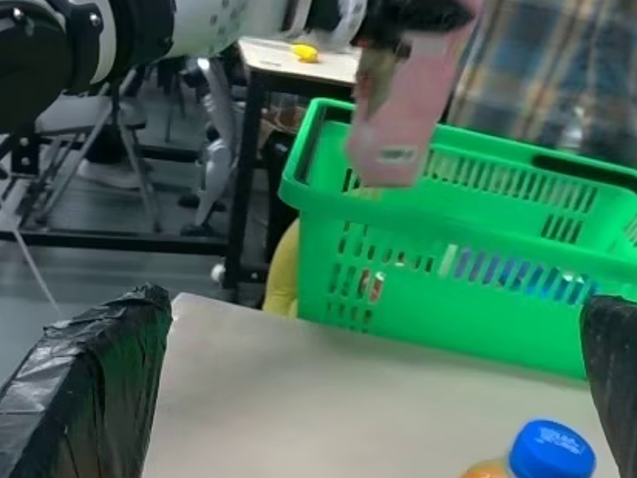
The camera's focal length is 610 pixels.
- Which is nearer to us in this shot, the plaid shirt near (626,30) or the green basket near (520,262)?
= green basket
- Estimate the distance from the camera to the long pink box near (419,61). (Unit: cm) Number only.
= 41.5
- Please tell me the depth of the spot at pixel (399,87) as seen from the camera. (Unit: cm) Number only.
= 42.4
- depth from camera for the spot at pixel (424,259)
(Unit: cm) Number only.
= 50.6
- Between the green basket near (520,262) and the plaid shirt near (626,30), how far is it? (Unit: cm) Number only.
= 47.8
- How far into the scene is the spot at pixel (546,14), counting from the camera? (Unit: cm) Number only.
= 80.1
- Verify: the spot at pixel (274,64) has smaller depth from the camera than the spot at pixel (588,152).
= no
